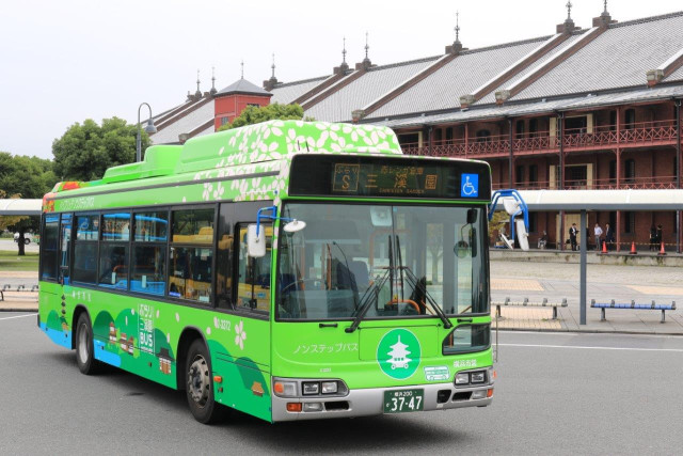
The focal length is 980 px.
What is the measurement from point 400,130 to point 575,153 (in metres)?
14.2

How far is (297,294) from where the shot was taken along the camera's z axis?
8.19m

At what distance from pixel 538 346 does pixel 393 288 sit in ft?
30.5

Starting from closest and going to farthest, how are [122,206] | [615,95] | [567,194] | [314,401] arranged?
[314,401] → [122,206] → [567,194] → [615,95]

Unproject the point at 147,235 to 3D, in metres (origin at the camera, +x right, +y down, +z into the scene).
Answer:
(-2.23, 0.09, 11.27)

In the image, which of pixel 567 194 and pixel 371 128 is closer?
pixel 371 128

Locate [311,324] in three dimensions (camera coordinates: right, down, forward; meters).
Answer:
(-0.25, 0.80, 8.18)

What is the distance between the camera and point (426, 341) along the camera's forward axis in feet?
28.1

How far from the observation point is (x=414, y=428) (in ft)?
31.6

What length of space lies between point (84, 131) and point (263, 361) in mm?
60409

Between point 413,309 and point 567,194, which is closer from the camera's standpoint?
point 413,309

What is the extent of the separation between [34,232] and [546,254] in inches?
1647

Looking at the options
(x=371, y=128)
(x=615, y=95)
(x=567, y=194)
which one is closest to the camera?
(x=371, y=128)

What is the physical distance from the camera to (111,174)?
13211mm

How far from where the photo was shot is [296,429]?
9484 mm

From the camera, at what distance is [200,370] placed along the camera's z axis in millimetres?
9648

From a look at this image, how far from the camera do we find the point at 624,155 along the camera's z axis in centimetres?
5569

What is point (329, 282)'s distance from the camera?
8.23 metres

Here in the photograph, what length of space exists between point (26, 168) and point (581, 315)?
55.3 meters

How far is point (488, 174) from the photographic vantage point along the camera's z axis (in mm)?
9125

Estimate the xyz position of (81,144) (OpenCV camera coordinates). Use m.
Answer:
(-17.43, -5.58, 65.56)

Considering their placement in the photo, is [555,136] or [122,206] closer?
[122,206]

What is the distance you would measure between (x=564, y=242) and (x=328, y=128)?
46.8m
